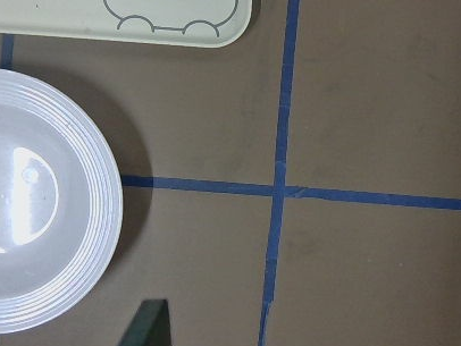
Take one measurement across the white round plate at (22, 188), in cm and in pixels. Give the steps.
True size: about 21.4 cm
Edges: (22, 75), (22, 329)
Apparent size = 329 - 75 = 254 px
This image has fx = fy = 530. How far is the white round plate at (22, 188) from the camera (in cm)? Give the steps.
Depth = focal length * true size / apparent size = 530 * 21.4 / 254 = 44.7 cm
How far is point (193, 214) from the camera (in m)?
0.475
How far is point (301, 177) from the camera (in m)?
0.478
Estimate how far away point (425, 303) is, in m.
0.492
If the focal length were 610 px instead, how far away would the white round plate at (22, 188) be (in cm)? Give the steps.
Depth = focal length * true size / apparent size = 610 * 21.4 / 254 = 51.4 cm
